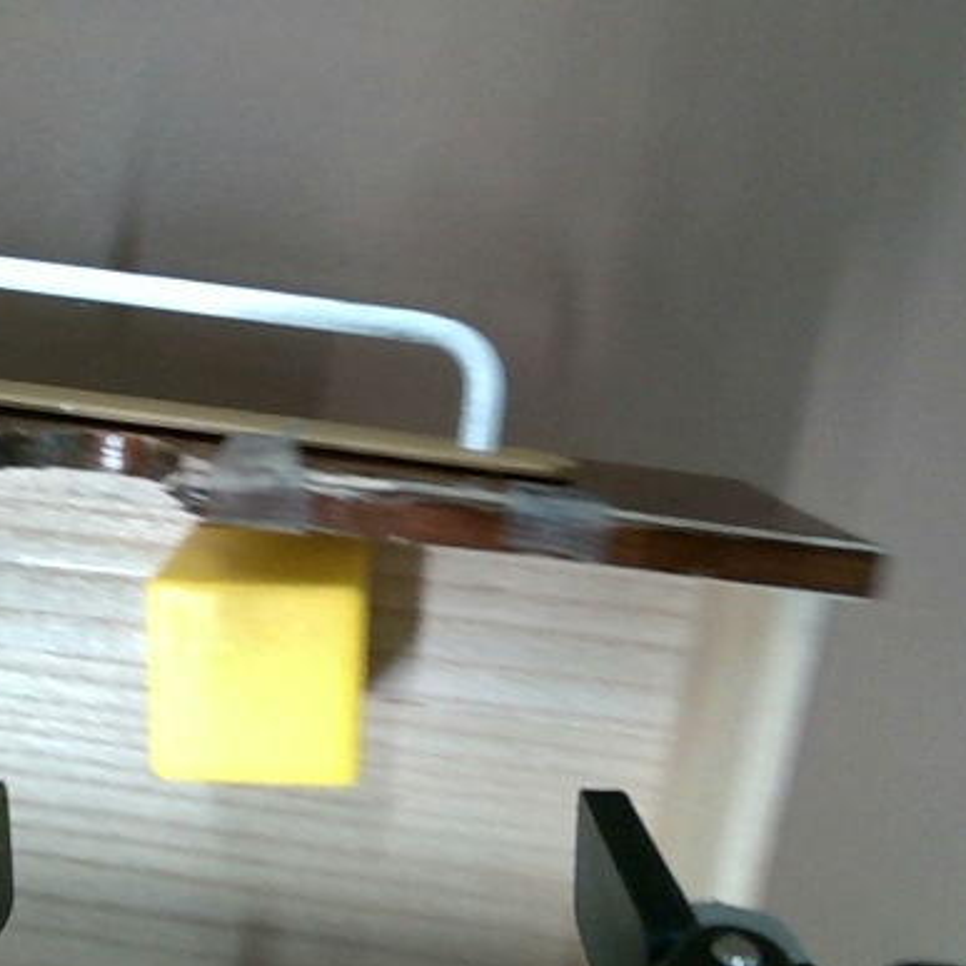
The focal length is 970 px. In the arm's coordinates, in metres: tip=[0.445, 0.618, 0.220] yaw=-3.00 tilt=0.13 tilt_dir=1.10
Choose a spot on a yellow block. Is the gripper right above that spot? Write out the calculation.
Yellow block: pixel (258, 685)
Spot straight below the gripper: (333, 669)
Offset right in the image ≈ -0.017 m
Offset up in the image ≈ -0.004 m
Image right, in the arm's axes = (cos(yaw), sin(yaw)) = (cos(-3.00), sin(-3.00)) = (-0.990, -0.141)
Image up, in the arm's axes = (-sin(yaw), cos(yaw)) = (0.141, -0.990)
Move = offset right × image right + offset up × image up = -0.017 × (-0.990, -0.141) + (-0.004) × (0.141, -0.990) = (0.016, 0.006) m
Goal = tip + move = (0.445, 0.618) + (0.016, 0.006) = (0.461, 0.624) m
Length of the move = √(0.016² + 0.006²) = 0.017 m
Lined up (within 0.02 m)? 0.017 < 0.02, so yes
